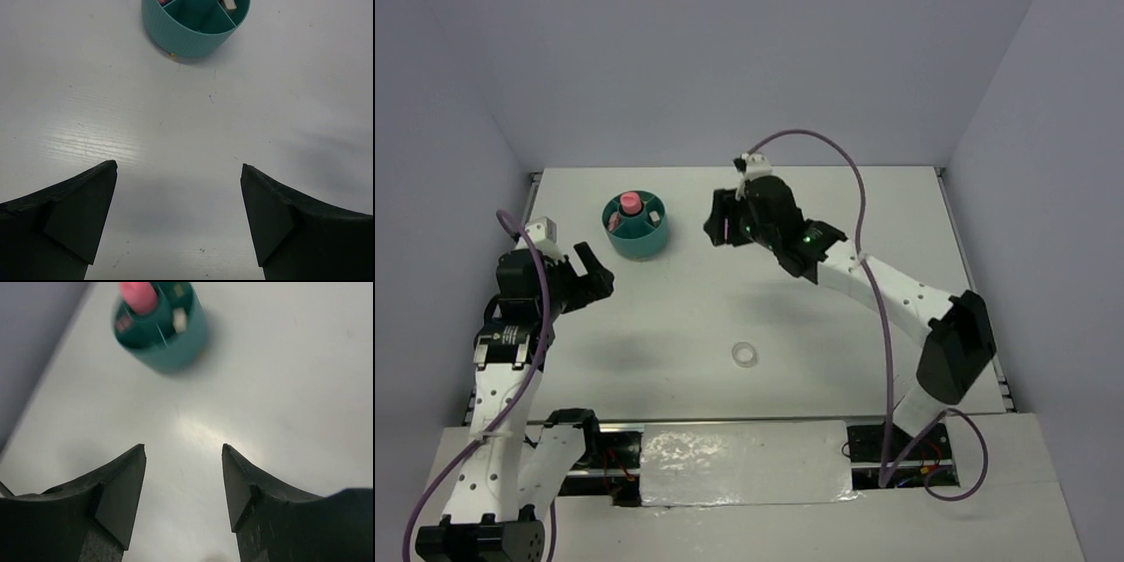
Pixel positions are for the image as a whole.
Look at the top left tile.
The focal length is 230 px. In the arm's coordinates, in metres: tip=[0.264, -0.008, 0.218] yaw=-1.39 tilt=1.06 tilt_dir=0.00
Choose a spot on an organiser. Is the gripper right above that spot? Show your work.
Organiser: at (195, 35)
Where the gripper would land: (139, 172)
Offset right in the image: about 0.054 m
Offset up in the image: about 0.176 m
Image right, in the arm's axes = (cos(yaw), sin(yaw)) = (cos(-1.39), sin(-1.39)) = (0.180, -0.984)
Image up, in the arm's axes = (-sin(yaw), cos(yaw)) = (0.984, 0.180)
Move = offset right * image right + offset up * image up = 0.054 * (0.180, -0.984) + 0.176 * (0.984, 0.180) = (0.183, -0.021) m
New position = tip + move = (0.264, -0.008) + (0.183, -0.021) = (0.447, -0.029) m
Length of the move = sqrt(0.183^2 + (-0.021)^2) = 0.184 m
Lined up (within 0.02 m)? 0.184 >= 0.02, so no
